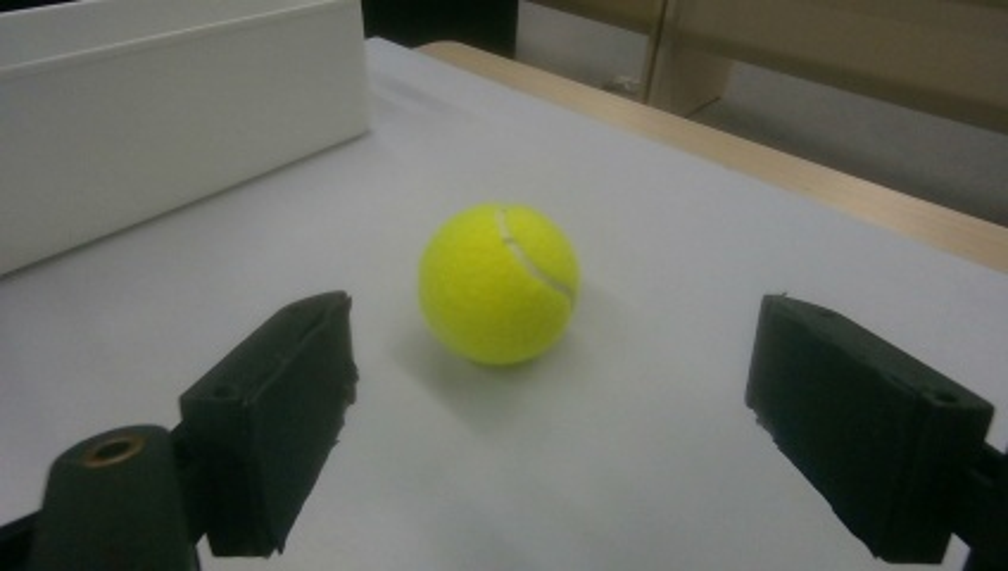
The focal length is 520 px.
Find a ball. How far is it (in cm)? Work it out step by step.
Position in the image: (500, 284)
Edges: (499, 205), (499, 365)
Size in pixels = 365 - 205 = 160 px
Actual size: about 6.3 cm
Distance = focal length * actual size / size in pixels = 520 * 6.3 / 160 = 20.5 cm
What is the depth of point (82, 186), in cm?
26.6
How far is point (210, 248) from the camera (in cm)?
28.5
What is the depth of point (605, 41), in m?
2.591
